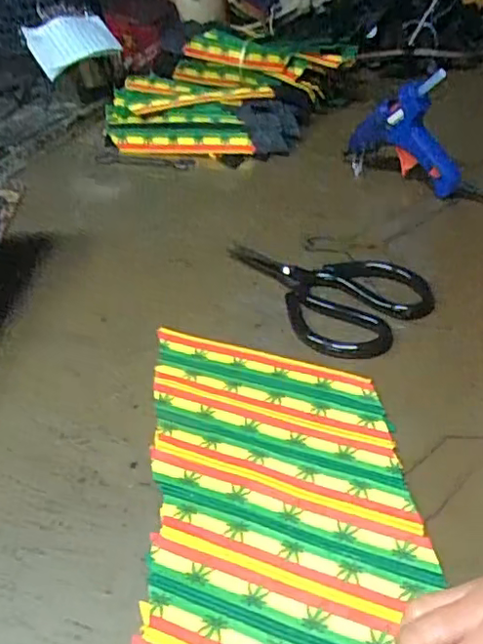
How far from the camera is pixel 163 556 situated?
1.019 ft

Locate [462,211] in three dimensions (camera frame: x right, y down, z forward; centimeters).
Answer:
(21.5, -10.6, 57.7)

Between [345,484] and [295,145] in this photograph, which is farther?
[295,145]

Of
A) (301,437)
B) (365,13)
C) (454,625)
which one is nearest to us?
(454,625)

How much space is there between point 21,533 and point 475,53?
92.9cm

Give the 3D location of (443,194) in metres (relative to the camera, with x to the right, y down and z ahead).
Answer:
(0.201, -0.125, 0.596)

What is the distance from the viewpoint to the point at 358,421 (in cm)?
37.1

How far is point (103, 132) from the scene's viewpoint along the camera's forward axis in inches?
32.33

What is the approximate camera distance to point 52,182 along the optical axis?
0.761 m

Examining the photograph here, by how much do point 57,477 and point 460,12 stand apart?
886 millimetres

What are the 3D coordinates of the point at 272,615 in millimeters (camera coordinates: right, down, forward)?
(15, 142, 275)

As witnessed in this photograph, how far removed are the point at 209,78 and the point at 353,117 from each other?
235 millimetres

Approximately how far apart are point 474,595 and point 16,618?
223 mm

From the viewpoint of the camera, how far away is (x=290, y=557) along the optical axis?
0.980 feet

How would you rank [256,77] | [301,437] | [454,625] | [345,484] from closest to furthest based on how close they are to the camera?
[454,625] → [345,484] → [301,437] → [256,77]

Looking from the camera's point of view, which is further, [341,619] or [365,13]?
[365,13]

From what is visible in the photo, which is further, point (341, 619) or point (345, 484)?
point (345, 484)

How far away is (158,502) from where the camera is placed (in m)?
0.342

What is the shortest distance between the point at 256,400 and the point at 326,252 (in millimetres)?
200

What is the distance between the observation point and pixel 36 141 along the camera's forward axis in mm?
846

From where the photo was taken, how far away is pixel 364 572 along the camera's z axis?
0.287m

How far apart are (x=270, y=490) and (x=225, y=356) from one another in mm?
129

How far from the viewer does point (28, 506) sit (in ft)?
1.151
